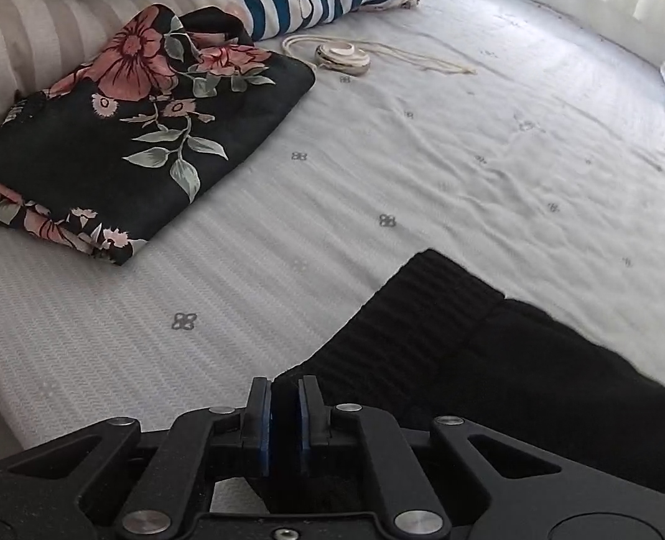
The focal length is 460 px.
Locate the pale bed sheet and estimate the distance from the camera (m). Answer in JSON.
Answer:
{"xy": [474, 150], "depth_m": 0.418}

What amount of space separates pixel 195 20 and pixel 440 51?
0.38m

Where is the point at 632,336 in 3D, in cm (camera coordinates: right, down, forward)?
(22.6, 4.9, 29.2)

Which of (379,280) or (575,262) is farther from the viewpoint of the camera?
(575,262)

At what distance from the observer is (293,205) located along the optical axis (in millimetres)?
308

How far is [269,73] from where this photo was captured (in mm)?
377

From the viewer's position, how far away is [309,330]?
243mm

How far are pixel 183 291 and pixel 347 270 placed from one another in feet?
0.32

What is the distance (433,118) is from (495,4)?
96.7 cm

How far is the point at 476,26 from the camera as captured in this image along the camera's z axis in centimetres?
82.1

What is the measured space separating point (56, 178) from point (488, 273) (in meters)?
0.29

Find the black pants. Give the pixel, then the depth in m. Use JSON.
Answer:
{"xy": [504, 355], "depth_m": 0.203}

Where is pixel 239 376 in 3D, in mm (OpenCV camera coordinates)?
(-44, 51, 216)

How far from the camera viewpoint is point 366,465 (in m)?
0.08

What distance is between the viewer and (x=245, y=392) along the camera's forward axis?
0.21 meters

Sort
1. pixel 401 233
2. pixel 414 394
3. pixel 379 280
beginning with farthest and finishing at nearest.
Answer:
pixel 401 233 > pixel 379 280 > pixel 414 394

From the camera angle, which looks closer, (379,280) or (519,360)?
(519,360)

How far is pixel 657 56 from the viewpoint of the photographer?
46.81 inches

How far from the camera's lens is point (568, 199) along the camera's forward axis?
0.40m
